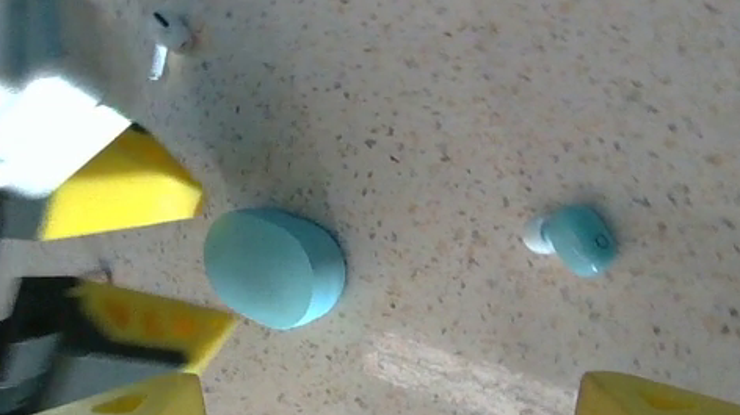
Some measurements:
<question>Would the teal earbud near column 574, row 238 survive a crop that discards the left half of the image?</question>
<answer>yes</answer>
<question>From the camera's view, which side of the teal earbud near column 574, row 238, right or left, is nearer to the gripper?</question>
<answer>left</answer>
